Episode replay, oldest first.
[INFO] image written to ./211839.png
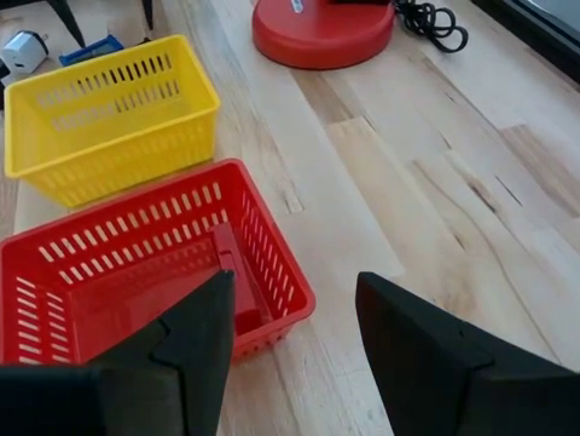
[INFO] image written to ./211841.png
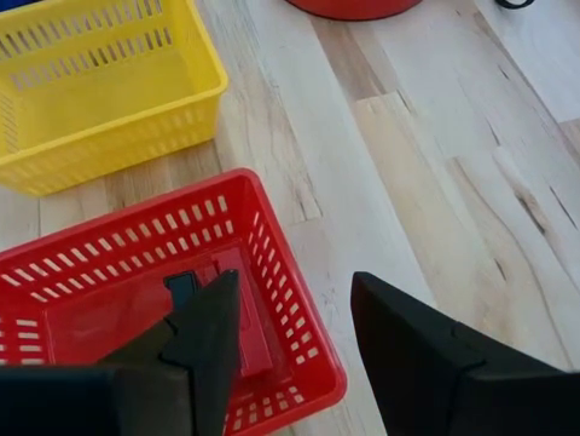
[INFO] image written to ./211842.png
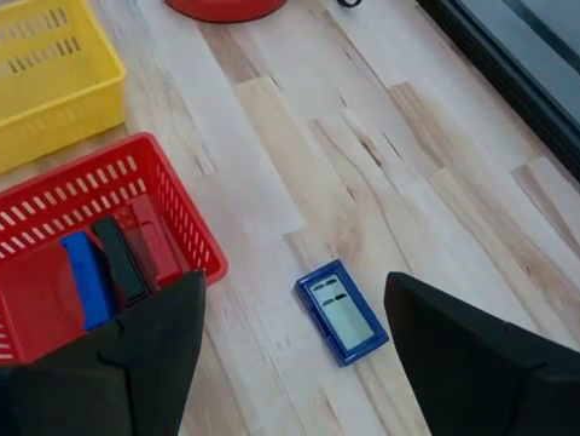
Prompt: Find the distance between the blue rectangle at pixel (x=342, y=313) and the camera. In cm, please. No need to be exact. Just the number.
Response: 26

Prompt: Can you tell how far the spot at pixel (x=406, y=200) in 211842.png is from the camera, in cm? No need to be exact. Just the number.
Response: 32

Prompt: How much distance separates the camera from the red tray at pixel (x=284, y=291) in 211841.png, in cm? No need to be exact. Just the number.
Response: 19

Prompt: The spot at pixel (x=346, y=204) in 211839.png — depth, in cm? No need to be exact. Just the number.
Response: 30

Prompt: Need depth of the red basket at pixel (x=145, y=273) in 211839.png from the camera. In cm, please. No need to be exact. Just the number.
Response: 26

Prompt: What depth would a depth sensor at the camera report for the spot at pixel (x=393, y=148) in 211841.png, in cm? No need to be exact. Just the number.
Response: 27

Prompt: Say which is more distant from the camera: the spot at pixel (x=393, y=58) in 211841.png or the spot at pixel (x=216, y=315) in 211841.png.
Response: spot at pixel (x=393, y=58) in 211841.png

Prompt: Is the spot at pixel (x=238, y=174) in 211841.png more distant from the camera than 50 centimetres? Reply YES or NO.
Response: NO

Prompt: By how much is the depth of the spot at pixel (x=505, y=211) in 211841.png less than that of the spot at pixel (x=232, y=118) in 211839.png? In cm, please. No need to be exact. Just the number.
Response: 10

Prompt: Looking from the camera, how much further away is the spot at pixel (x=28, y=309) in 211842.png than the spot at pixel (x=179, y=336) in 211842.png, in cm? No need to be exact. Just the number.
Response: 17

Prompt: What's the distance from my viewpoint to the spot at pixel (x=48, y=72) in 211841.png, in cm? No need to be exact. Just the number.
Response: 27

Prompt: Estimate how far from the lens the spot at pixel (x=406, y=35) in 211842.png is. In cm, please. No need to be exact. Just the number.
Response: 40

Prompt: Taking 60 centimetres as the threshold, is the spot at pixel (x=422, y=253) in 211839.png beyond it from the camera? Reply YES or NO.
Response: NO

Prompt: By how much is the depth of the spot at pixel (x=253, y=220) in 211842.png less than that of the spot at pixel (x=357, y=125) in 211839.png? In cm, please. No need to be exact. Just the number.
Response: 5

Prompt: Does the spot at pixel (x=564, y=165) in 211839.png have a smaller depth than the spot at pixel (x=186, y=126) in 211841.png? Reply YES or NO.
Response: NO

